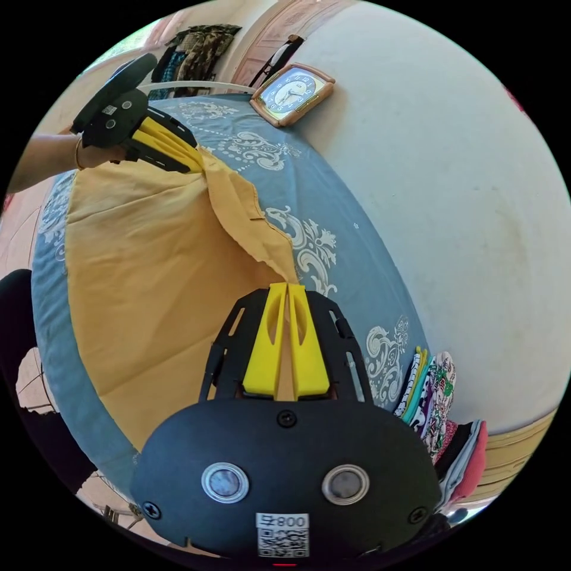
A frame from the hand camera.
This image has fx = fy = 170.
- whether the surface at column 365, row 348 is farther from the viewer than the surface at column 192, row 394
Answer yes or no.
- yes
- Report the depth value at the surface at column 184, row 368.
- 20.2cm
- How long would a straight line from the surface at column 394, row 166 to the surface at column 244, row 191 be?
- 60.9cm
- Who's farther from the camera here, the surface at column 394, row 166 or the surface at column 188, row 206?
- the surface at column 394, row 166
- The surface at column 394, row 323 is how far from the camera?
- 51.4cm
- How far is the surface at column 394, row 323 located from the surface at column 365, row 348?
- 20.1cm
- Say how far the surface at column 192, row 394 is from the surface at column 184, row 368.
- 4.1cm
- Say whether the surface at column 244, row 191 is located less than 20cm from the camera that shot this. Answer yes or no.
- no
